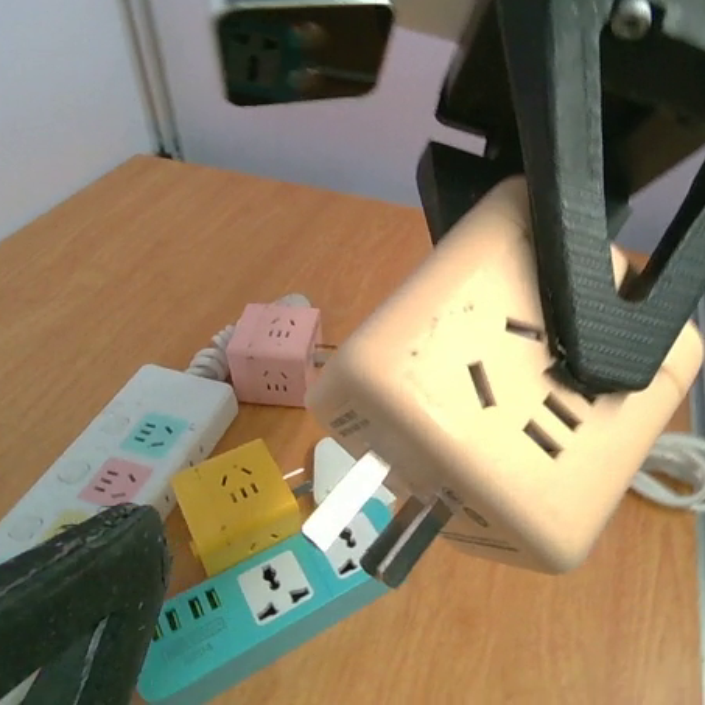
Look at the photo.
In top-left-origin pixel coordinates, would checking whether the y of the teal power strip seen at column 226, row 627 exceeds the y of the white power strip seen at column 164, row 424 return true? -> yes
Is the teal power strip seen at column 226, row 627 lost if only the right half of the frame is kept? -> yes
